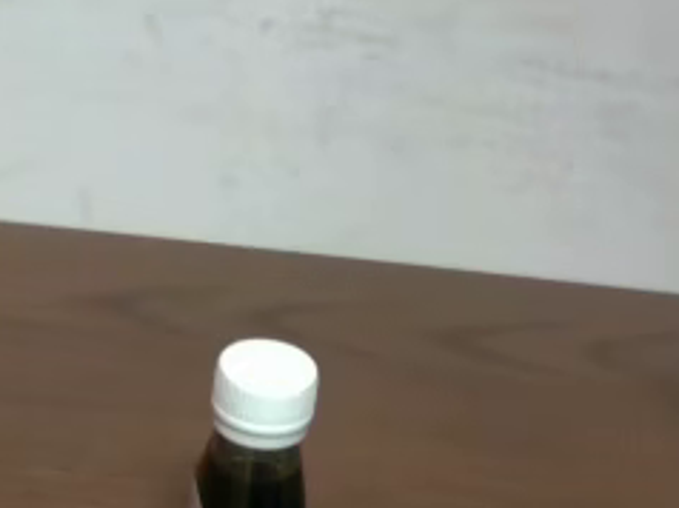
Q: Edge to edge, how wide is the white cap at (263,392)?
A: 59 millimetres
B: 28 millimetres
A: B
